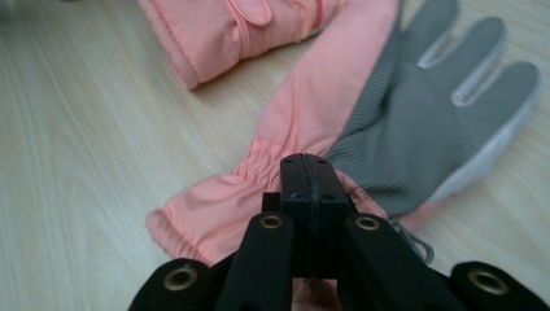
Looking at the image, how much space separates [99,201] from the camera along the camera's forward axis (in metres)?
0.159

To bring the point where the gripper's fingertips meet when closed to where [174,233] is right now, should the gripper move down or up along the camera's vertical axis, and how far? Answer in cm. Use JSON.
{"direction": "down", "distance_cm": 1.8}

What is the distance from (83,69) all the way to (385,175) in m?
0.228

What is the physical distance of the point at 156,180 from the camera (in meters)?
0.162

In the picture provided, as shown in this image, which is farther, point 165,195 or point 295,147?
point 165,195

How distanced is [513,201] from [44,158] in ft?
0.881

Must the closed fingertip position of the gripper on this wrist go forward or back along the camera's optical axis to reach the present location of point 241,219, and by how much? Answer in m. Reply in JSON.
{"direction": "back", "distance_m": 0.022}

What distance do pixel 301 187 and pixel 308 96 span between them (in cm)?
4.6

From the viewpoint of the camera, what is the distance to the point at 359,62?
0.436 feet

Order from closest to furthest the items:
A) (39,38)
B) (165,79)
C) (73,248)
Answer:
(73,248) → (165,79) → (39,38)

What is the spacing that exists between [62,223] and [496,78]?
0.237 m

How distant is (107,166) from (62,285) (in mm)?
66

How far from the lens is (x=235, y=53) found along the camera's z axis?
177 millimetres

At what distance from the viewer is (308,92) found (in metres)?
0.113

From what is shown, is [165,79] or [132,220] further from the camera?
[165,79]

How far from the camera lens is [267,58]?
20.0 cm

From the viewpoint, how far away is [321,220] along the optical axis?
7.4 centimetres

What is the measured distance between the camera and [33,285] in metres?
0.141

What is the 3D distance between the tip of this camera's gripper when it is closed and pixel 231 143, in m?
0.068

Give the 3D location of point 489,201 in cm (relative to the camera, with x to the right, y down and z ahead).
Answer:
(11.0, 2.4, 14.3)

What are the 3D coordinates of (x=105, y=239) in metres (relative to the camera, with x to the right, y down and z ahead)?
(-0.090, 0.045, 0.149)

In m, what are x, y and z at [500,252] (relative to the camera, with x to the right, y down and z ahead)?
(0.106, 0.046, 0.131)

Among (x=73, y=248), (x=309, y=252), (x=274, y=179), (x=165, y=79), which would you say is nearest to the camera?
(x=309, y=252)

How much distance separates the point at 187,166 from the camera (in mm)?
165

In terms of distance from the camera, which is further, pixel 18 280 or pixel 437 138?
pixel 18 280

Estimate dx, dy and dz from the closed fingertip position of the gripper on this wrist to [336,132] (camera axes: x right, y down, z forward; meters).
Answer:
(0.014, -0.015, -0.009)

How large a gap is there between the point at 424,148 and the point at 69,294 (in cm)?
17.4
